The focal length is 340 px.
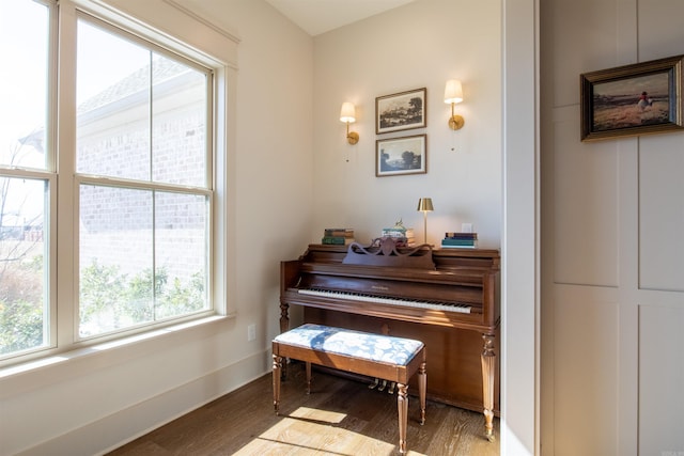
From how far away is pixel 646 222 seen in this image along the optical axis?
141cm

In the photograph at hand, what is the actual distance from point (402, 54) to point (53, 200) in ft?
8.54

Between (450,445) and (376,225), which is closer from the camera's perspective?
(450,445)

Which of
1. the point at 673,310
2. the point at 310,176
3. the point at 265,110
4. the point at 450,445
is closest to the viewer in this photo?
the point at 673,310

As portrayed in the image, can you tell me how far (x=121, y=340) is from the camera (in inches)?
73.0

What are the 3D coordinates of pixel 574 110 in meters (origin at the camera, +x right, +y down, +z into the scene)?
(1.07, -0.54, 1.54)

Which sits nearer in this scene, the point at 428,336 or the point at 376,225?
the point at 428,336

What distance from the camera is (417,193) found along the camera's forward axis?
275cm

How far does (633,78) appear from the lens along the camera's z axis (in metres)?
1.41

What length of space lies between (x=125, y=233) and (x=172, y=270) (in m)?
0.37

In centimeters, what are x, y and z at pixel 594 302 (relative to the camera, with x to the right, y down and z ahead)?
(113, 33, 150)

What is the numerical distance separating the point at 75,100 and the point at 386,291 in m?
2.06

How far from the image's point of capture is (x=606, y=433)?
1.48 metres

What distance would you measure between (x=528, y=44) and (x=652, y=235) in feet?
3.25

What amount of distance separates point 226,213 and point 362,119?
4.83ft

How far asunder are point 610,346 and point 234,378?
7.48 ft

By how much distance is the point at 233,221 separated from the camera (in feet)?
7.93

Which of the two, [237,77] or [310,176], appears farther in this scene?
[310,176]

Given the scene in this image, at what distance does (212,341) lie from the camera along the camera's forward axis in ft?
7.58

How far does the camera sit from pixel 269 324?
279 cm

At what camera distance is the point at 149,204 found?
204cm

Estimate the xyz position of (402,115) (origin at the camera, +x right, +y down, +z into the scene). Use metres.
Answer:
(0.50, -0.94, 2.80)

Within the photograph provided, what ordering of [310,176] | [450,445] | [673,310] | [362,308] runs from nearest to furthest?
[673,310] → [450,445] → [362,308] → [310,176]
